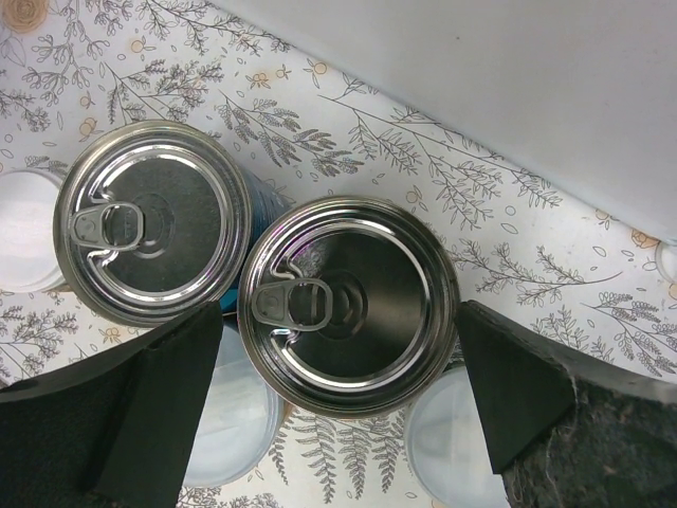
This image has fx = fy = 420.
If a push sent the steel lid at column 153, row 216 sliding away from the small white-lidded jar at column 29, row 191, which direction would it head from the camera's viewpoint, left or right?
right
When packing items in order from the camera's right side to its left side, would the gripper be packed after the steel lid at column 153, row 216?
no
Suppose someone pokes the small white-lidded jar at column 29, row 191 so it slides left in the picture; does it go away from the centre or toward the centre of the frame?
away from the centre
